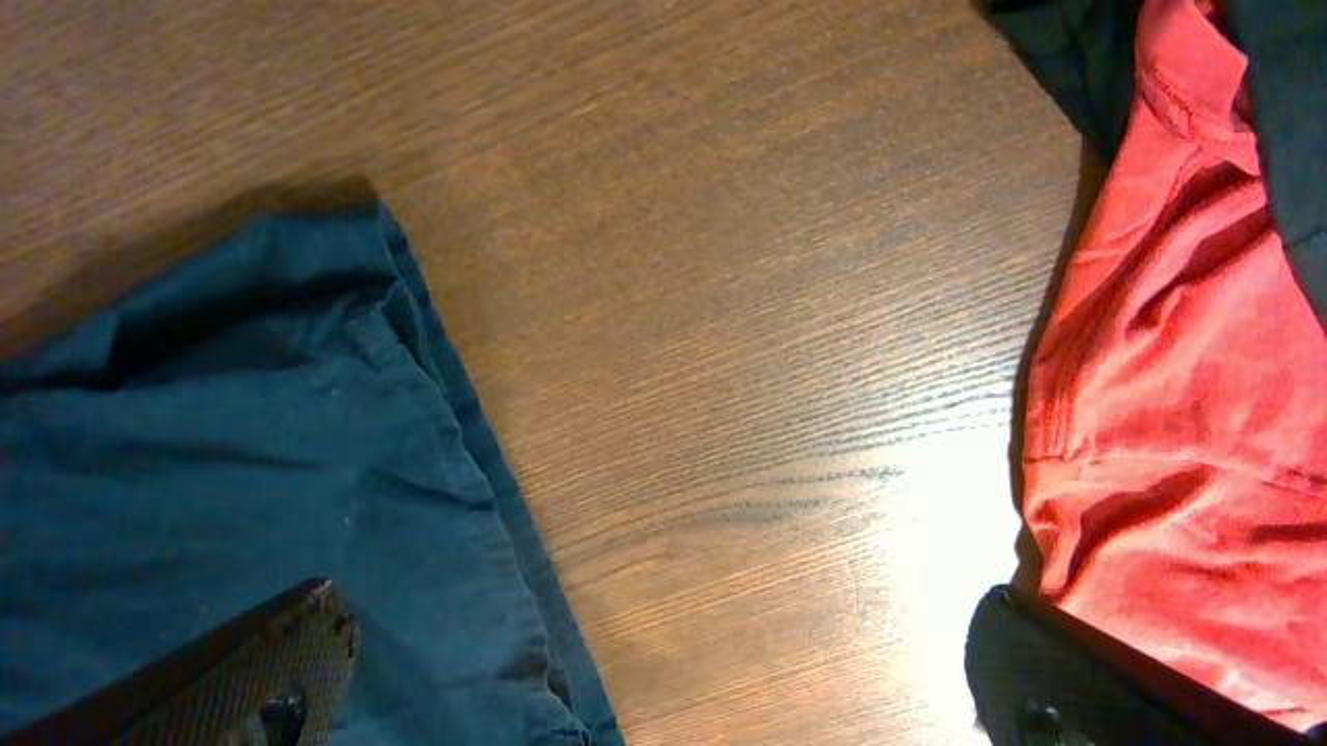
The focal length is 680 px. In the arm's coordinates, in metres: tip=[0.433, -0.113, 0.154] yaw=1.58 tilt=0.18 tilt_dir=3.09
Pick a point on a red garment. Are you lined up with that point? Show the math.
Red garment: at (1176, 396)
Going straight down, the gripper lands at: (655, 356)
Gap right in the picture ≈ 0.191 m
Gap up in the picture ≈ -0.012 m
Picture right, in the arm's axes = (cos(yaw), sin(yaw)) = (cos(1.58), sin(1.58)) = (-0.009, 1.000)
Picture up, in the arm's axes = (-sin(yaw), cos(yaw)) = (-1.000, -0.009)
Move = gap right × picture right + gap up × picture up = 0.191 × (-0.009, 1.000) + (-0.012) × (-1.000, -0.009) = (0.010, 0.191) m
Goal = tip + move = (0.433, -0.113) + (0.010, 0.191) = (0.443, 0.078) m
Distance to move = √(0.010² + 0.191²) = 0.191 m
Lined up (within 0.02 m)? 0.191 ≥ 0.02, so no
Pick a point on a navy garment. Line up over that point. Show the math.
Navy garment: at (251, 452)
Going straight down, the gripper lands at: (655, 356)
Gap right in the picture ≈ -0.156 m
Gap up in the picture ≈ -0.039 m
Picture right, in the arm's axes = (cos(yaw), sin(yaw)) = (cos(1.58), sin(1.58)) = (-0.009, 1.000)
Picture up, in the arm's axes = (-sin(yaw), cos(yaw)) = (-1.000, -0.009)
Move = gap right × picture right + gap up × picture up = -0.156 × (-0.009, 1.000) + (-0.039) × (-1.000, -0.009) = (0.040, -0.156) m
Goal = tip + move = (0.433, -0.113) + (0.040, -0.156) = (0.473, -0.269) m
Distance to move = √(0.040² + (-0.156)²) = 0.161 m
Already lined up (within 0.02 m)? 0.161 ≥ 0.02, so no
